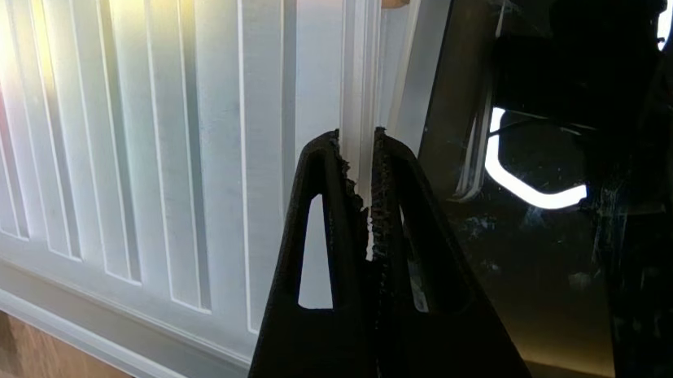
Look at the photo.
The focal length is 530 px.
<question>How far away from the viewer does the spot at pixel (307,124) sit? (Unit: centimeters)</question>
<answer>about 16.5 cm</answer>
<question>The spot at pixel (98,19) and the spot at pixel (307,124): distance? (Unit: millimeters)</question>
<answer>about 88 mm</answer>
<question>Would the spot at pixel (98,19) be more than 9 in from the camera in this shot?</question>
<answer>no</answer>
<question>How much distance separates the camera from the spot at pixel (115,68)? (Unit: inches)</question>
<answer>about 7.3 in</answer>
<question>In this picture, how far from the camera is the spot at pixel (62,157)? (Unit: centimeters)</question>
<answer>about 21.1 cm</answer>
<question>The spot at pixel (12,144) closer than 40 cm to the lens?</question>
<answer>yes</answer>
